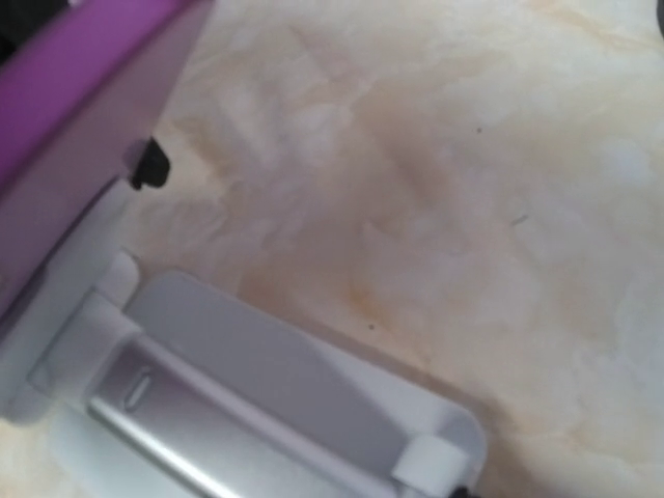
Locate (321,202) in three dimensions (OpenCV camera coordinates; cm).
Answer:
(-0.2, -1.4, 16.5)

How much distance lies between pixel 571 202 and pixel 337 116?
86 millimetres

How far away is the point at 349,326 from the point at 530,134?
8.0 cm

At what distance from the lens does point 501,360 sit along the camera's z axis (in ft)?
0.394

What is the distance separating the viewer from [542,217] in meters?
0.137

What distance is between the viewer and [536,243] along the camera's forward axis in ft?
0.438

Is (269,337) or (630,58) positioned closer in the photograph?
(269,337)

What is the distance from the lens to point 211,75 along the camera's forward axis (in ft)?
0.746

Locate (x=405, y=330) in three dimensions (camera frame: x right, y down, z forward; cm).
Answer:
(2.0, 2.1, 13.2)

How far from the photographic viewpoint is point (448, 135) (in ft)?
0.536

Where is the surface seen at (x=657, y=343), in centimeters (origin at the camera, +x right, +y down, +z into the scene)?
(7.6, 2.2, 10.9)

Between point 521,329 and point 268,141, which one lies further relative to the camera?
point 268,141

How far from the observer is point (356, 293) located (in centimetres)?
14.3

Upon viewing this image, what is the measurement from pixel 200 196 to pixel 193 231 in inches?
0.60

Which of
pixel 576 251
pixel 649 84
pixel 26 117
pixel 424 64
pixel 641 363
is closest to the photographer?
pixel 26 117

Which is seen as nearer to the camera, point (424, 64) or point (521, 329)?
point (521, 329)

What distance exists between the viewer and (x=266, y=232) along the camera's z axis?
16.5 cm

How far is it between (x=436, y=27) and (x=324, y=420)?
0.506 ft

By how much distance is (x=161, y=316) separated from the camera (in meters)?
0.142

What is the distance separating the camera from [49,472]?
14.2 cm

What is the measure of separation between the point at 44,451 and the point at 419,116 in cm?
16.2

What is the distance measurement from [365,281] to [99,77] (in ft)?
0.340

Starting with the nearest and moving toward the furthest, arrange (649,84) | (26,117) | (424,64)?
(26,117), (649,84), (424,64)
